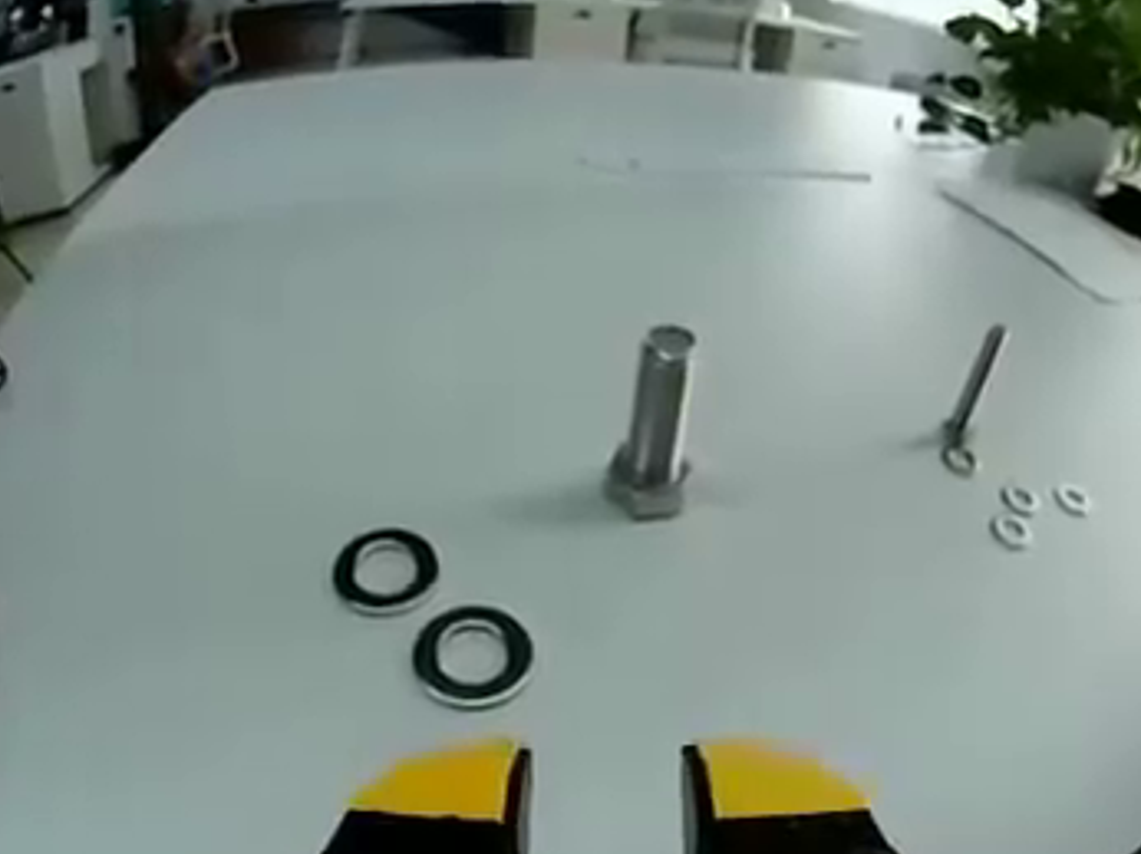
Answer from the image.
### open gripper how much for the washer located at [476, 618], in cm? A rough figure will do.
~4 cm

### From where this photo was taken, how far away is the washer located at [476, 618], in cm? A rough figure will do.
~21 cm

